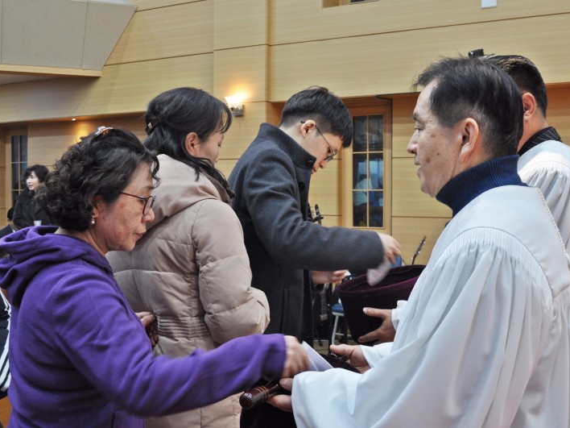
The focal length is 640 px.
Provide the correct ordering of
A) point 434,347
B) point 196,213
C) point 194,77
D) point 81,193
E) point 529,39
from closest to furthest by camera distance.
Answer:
point 434,347 < point 81,193 < point 196,213 < point 529,39 < point 194,77

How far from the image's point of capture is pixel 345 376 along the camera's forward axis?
1.25m

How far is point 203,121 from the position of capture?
1.98 metres

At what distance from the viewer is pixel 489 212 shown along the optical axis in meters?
1.17

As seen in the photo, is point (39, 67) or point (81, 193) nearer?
point (81, 193)

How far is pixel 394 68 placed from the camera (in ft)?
21.7

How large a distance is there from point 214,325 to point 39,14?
7817mm

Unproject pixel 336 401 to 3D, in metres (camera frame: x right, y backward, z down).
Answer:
(0.10, -1.22, 0.36)

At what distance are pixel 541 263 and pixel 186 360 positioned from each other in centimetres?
68

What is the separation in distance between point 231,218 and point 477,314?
2.97 ft

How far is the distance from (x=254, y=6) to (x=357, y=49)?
1.37 meters

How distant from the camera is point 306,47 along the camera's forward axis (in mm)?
7135

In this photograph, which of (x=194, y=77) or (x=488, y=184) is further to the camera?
(x=194, y=77)

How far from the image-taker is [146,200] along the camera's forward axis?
4.85 ft

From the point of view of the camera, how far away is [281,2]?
7243 millimetres

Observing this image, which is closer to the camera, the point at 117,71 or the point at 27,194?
the point at 27,194

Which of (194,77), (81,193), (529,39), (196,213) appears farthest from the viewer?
(194,77)

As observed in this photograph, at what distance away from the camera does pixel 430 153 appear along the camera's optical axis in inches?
52.4

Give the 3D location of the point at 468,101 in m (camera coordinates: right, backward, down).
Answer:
(0.37, -1.29, -0.23)

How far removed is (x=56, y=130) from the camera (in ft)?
31.7

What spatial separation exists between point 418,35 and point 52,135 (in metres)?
5.86

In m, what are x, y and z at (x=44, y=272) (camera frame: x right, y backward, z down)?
(-0.48, -1.28, 0.12)

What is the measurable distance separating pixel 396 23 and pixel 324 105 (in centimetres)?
460
